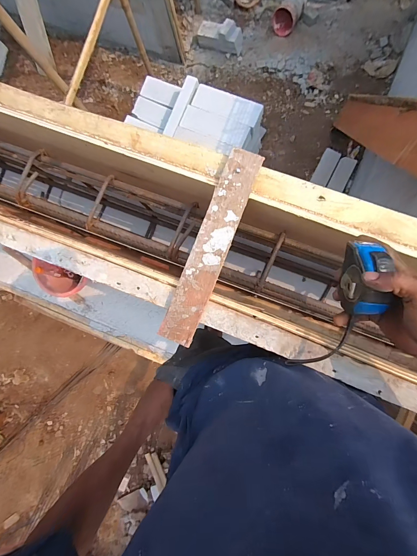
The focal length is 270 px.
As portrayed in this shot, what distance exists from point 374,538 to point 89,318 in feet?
4.630

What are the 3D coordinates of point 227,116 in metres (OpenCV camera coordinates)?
(0.149, -1.265, 2.229)

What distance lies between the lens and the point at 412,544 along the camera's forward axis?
0.499 feet

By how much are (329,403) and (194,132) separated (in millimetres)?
2396

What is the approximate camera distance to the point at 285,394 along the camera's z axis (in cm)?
31.1

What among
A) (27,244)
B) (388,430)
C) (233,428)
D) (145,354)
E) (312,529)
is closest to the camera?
(312,529)

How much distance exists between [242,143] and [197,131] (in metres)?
0.373

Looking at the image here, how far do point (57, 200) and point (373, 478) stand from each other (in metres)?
0.863

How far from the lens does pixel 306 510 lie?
188mm

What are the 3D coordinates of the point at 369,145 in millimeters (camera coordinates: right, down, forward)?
(1227, -998, 2136)

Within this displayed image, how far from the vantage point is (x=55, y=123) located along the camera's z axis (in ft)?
1.473

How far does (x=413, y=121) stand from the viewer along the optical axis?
1.643m

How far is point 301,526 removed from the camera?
179 mm

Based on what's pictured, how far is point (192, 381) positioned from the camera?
0.499 m

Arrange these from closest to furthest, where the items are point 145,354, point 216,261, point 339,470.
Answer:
point 339,470 → point 216,261 → point 145,354

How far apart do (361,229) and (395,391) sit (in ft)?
0.761

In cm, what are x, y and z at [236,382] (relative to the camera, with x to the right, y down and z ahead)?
(4.3, 16.0, 40.3)

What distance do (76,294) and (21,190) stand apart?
0.946 m

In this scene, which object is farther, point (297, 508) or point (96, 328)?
point (96, 328)

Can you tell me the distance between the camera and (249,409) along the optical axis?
34.3 centimetres

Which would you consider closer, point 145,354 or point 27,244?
point 27,244

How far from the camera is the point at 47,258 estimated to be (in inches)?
17.41
